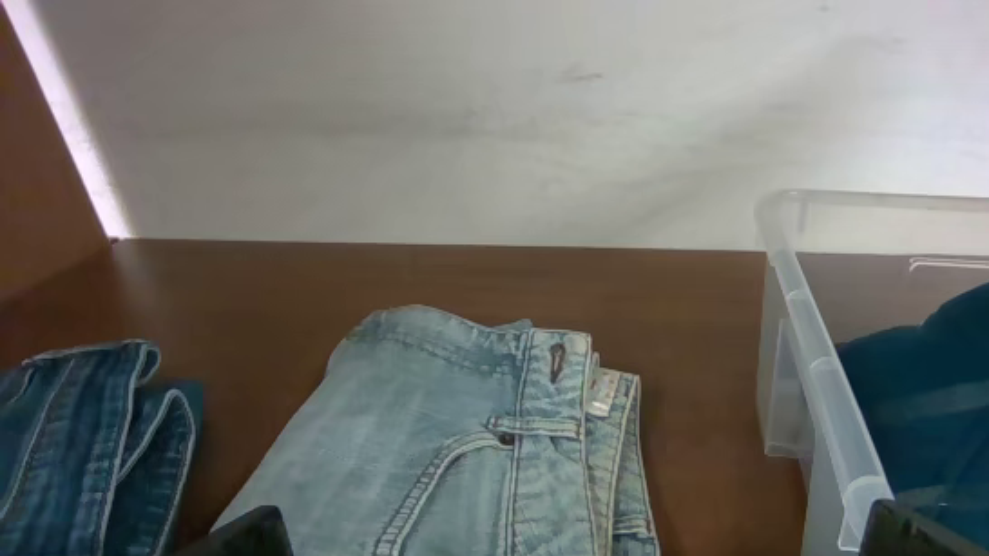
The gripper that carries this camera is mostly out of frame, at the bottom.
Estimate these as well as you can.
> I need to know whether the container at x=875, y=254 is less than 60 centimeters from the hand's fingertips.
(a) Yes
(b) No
(a) Yes
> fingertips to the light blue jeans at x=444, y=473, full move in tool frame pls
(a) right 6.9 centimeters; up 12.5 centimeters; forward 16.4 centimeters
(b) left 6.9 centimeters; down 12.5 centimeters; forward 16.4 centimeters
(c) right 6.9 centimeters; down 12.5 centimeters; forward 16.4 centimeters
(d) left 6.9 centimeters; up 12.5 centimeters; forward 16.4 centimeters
(b) left 6.9 centimeters; down 12.5 centimeters; forward 16.4 centimeters
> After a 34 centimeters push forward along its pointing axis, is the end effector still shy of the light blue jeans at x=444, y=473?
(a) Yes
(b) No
(b) No
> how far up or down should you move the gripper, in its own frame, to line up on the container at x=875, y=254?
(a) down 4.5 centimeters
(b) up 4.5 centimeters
(a) down 4.5 centimeters
